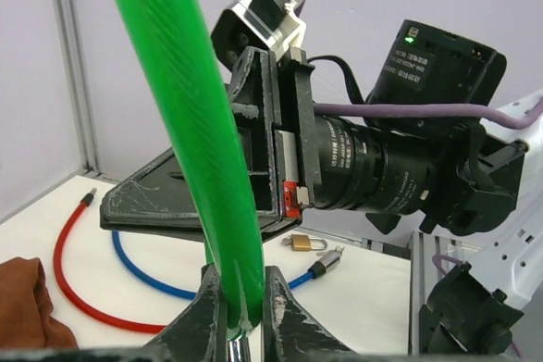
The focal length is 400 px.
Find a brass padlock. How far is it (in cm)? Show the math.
Position in the image: (300, 241)
Opposite edges: (282, 243), (327, 243)
Size in pixels = 327 − 282 = 45 px
Physical size ≈ 8.1 cm
Depth = focal length × physical size ÷ size in pixels = 400 × 8.1 ÷ 45 = 72.0 cm
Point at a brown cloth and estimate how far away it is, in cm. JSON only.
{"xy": [0, 318], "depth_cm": 48.5}
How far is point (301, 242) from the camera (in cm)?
71.0
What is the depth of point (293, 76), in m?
0.216
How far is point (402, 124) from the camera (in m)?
0.244
